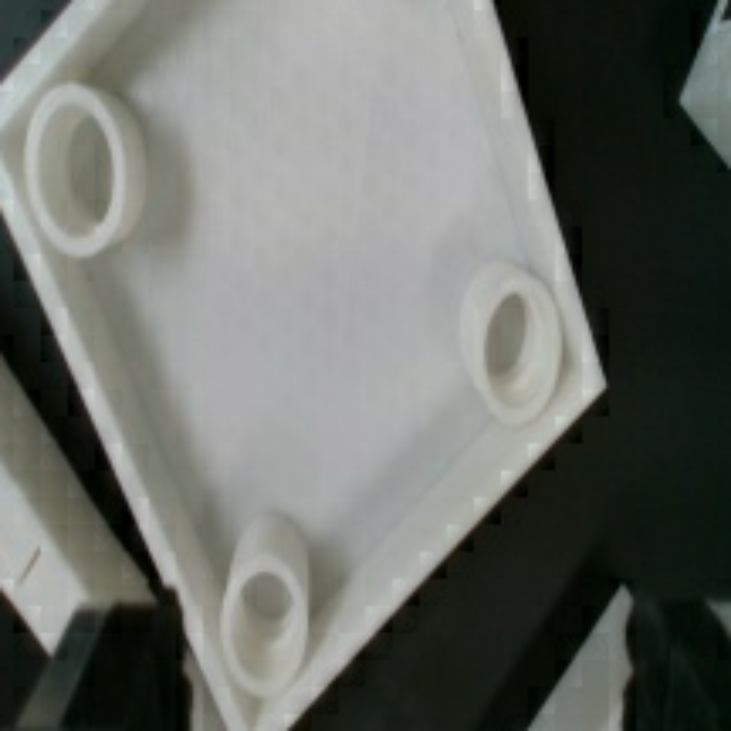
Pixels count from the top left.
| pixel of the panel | x=309, y=323 |
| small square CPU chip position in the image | Not visible |
